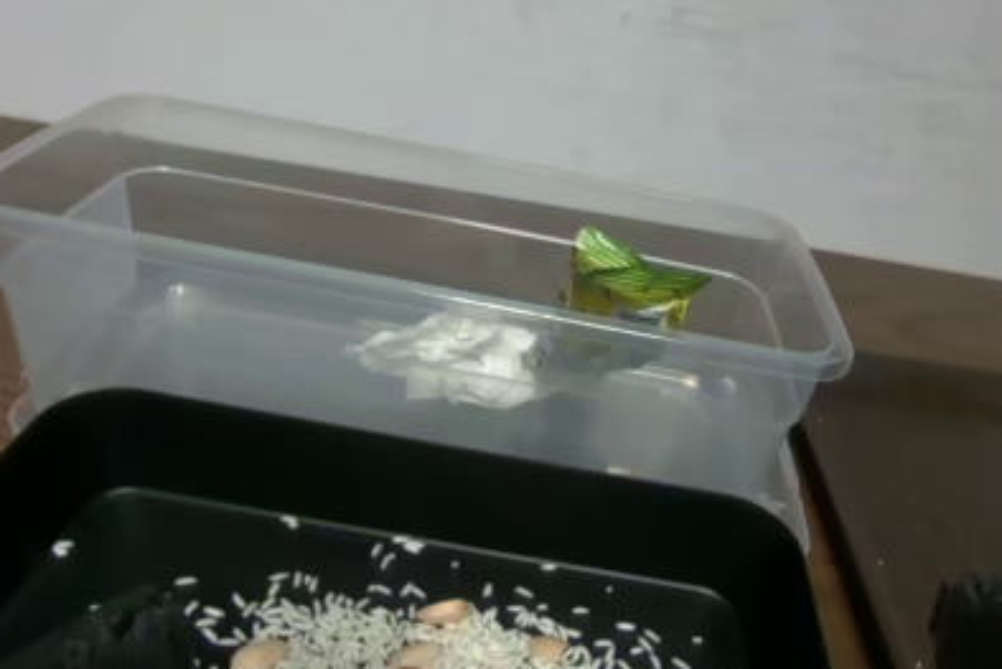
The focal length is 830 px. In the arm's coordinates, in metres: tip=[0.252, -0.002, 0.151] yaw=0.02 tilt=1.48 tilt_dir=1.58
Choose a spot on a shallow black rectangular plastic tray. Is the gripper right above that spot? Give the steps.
Shallow black rectangular plastic tray: at (219, 494)
Spot straight below the gripper: below the picture
Offset right in the picture ≈ -0.098 m
Offset up in the picture ≈ 0.172 m
Picture right, in the arm's axes = (cos(yaw), sin(yaw)) = (cos(0.02), sin(0.02)) = (1.000, 0.020)
Picture up, in the arm's axes = (-sin(yaw), cos(yaw)) = (-0.020, 1.000)
Move = offset right × picture right + offset up × picture up = -0.098 × (1.000, 0.020) + 0.172 × (-0.020, 1.000) = (-0.101, 0.170) m
Target = tip + move = (0.252, -0.002) + (-0.101, 0.170) = (0.151, 0.168) m
Length of the move = √((-0.101)² + 0.170²) = 0.198 m
Lined up (within 0.02 m)? 0.198 ≥ 0.02, so no
